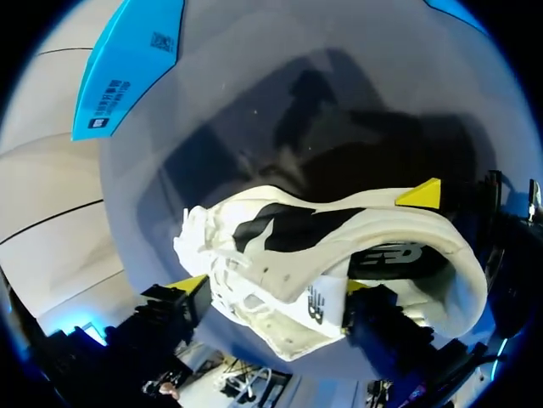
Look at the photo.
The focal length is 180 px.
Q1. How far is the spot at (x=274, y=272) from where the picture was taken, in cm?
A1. That's 8.8 cm.

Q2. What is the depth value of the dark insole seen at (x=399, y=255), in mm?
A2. That's 115 mm.

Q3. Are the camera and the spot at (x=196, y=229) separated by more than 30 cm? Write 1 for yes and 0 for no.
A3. 0

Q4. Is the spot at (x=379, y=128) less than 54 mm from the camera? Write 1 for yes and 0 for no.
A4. 0

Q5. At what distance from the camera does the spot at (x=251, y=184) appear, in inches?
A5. I'd say 7.6 in.

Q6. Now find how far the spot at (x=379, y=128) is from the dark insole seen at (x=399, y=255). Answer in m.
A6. Estimated: 0.111 m.

